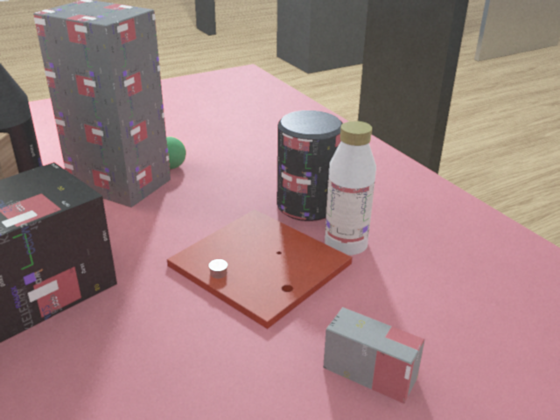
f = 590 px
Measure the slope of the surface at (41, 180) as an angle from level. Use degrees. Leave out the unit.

0

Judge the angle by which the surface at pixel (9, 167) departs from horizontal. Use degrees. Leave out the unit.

90

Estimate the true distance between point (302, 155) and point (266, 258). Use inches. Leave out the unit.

5

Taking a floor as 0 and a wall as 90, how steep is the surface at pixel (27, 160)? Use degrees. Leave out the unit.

90

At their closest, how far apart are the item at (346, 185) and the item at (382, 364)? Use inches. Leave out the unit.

5

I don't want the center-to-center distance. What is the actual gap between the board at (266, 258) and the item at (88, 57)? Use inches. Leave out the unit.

5

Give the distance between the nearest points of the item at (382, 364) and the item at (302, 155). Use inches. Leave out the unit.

8

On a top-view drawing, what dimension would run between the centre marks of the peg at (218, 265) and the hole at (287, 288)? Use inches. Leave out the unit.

3

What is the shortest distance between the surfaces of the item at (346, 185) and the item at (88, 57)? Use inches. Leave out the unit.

9

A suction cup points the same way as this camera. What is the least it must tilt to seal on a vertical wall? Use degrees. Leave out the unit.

32

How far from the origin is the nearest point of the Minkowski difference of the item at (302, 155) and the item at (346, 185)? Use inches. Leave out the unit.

1

